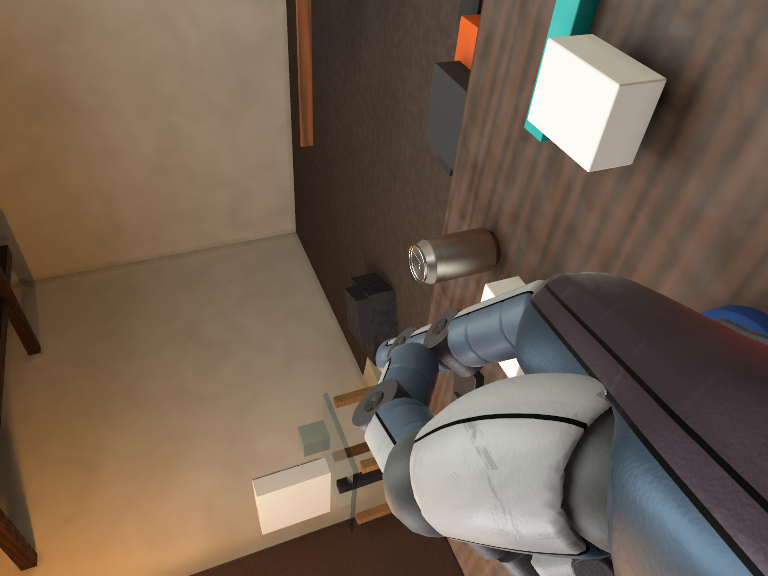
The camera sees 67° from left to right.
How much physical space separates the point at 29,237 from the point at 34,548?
2.664 m

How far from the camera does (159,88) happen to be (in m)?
4.671

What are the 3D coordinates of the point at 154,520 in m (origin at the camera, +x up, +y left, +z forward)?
(-1.529, 1.509, 3.847)

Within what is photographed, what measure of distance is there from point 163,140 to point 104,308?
5.154ft

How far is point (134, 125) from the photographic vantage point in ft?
15.715

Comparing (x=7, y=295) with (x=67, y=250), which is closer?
(x=7, y=295)

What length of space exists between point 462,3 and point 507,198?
483 mm

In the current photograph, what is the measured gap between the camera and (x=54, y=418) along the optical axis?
4.346 meters

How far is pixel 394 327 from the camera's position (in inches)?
147.30

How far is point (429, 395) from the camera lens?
13.9 centimetres

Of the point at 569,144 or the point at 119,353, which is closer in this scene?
the point at 569,144

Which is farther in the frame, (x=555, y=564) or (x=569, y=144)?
(x=569, y=144)

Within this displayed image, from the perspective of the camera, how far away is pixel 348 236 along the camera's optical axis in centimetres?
436.7

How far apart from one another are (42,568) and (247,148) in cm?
355.3

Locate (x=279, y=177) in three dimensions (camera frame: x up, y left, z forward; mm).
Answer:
(1066, 1008, 5643)

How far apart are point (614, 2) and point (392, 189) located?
2.819m

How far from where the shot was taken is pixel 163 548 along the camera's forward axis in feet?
12.208

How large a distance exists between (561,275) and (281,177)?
573.2 centimetres

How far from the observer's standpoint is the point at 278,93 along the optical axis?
5.077m

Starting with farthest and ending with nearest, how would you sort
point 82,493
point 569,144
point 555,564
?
point 82,493 → point 569,144 → point 555,564

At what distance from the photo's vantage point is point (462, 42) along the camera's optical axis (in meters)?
1.025

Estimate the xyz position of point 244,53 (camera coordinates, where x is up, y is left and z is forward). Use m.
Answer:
(1.901, 1.131, 4.742)

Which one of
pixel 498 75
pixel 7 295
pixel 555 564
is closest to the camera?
pixel 555 564
